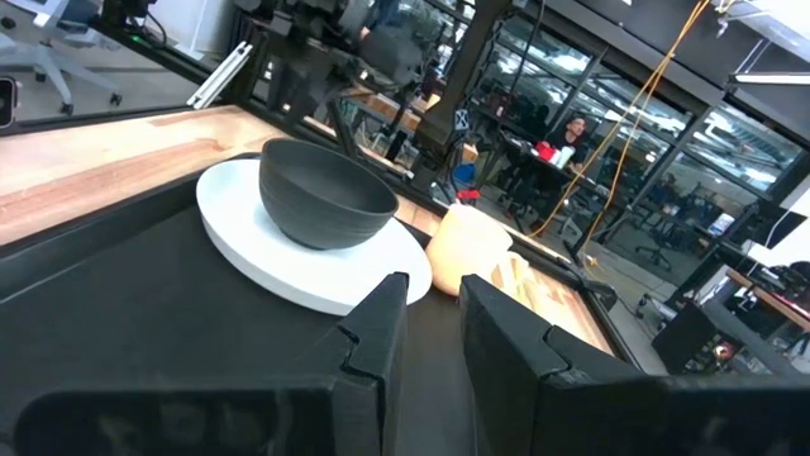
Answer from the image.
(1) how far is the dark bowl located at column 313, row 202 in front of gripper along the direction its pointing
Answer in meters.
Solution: Roughly 0.258 m
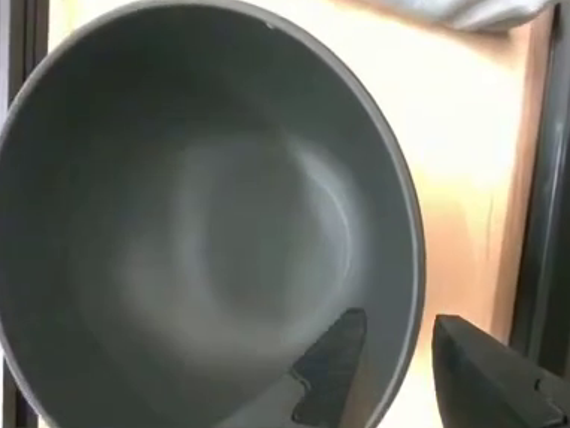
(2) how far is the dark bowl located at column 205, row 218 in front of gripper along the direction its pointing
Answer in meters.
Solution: Roughly 0.100 m
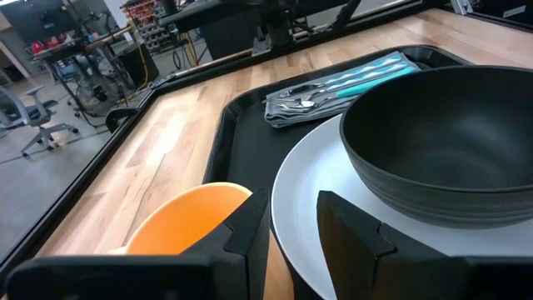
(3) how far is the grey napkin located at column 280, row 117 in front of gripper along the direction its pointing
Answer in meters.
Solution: Roughly 0.292 m
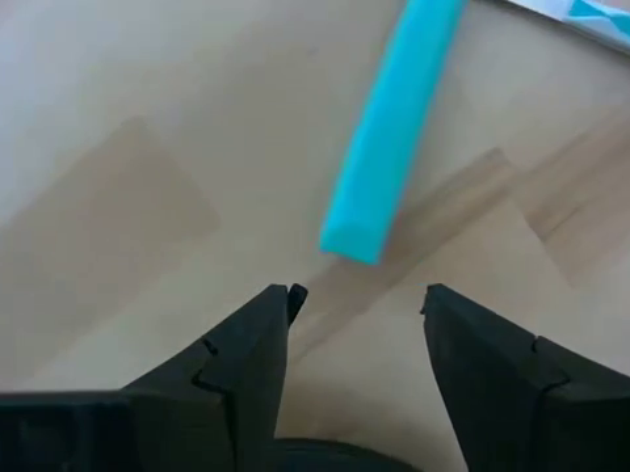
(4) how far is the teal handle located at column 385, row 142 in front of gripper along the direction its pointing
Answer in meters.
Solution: Roughly 0.027 m
